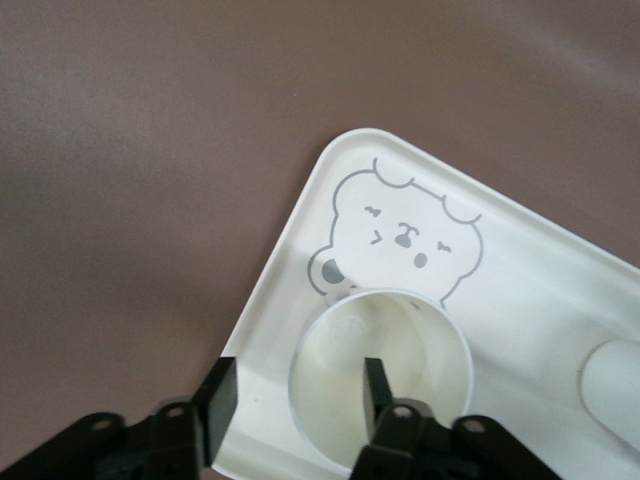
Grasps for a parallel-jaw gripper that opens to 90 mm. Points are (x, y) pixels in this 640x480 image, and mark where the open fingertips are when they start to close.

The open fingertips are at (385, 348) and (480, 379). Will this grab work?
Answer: Yes

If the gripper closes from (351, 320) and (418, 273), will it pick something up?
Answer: No

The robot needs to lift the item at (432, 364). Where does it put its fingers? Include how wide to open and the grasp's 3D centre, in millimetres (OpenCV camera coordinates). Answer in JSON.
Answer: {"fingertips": [[379, 321], [395, 266]], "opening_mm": 34, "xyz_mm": [37, 29, 227]}

